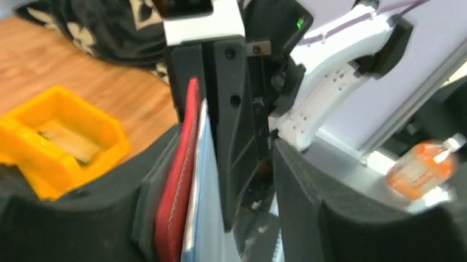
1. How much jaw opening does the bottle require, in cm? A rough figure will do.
About 11 cm.
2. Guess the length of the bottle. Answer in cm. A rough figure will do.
About 22 cm.
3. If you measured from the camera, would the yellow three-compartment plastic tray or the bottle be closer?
The yellow three-compartment plastic tray.
